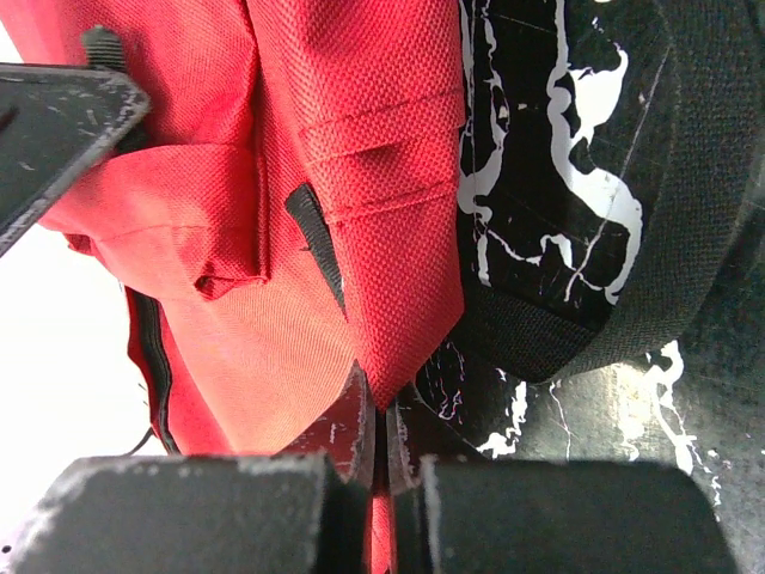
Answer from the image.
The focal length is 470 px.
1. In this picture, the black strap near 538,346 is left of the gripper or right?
right
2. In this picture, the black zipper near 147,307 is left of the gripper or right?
left
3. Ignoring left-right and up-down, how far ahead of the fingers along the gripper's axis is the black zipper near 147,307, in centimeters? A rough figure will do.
around 10 centimeters
